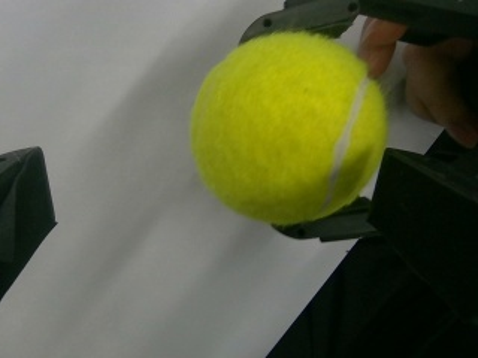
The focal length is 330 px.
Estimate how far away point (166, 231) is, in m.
0.19
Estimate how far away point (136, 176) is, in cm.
18.4
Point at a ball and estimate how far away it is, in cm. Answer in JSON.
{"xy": [287, 126], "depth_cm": 9.4}
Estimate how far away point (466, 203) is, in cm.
6.4
